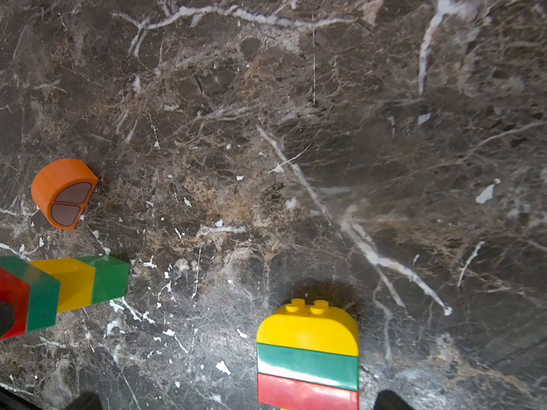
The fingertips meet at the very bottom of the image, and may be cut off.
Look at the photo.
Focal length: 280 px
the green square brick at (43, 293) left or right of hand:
Left.
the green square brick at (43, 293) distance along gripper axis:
0.09m.
